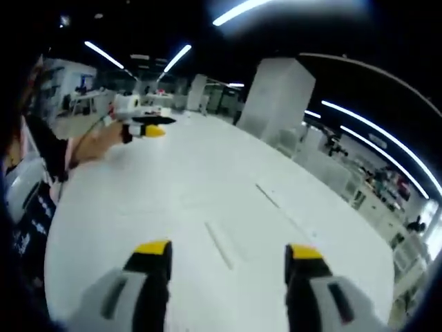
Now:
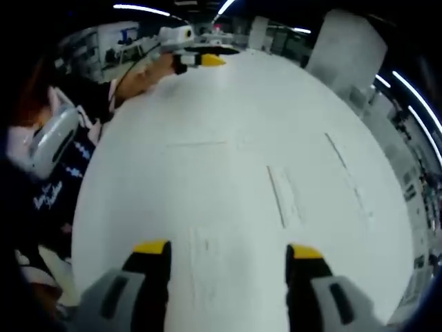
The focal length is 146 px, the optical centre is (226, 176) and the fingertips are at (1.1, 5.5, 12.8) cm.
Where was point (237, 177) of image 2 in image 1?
[181, 235]
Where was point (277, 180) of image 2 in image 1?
[216, 232]
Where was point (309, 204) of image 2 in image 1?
[248, 246]
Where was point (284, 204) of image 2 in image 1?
[226, 250]
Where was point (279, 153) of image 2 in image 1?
[214, 210]
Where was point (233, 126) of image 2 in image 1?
[174, 192]
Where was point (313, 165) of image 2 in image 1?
[247, 214]
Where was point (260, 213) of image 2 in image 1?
[206, 261]
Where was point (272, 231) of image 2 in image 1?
[220, 273]
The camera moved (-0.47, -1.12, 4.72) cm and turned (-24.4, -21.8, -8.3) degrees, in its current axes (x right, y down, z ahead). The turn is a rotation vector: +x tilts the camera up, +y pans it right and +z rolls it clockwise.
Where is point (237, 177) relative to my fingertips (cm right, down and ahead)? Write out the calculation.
In image 1: (181, 235)
Lens distortion: too large to triangulate
Depth by eye ≈ 20.7 cm
Right of the camera = (x - centre x) · depth / focal length = (237 - 226) · 20.7 / 146 = 1.6 cm
Down from the camera = (y - centre y) · depth / focal length = (177 - 176) · 20.7 / 146 = 0.1 cm
Offset = (right, down, depth) - fingertips = (1.6, 0.1, 20.7) - (1.1, 5.5, 12.8) = (0.5, -5.4, 7.9) cm
Between the fingers? no
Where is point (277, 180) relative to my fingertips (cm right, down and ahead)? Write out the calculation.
In image 1: (216, 232)
Lens distortion: too large to triangulate
Depth by eye ≈ 21.1 cm
Right of the camera ≈ 7.7 cm
Down from the camera ≈ 0.7 cm
Offset = (right, down, depth) - fingertips = (7.7, 0.7, 21.1) - (1.1, 5.5, 12.8) = (6.6, -4.8, 8.3) cm
Between the fingers? no
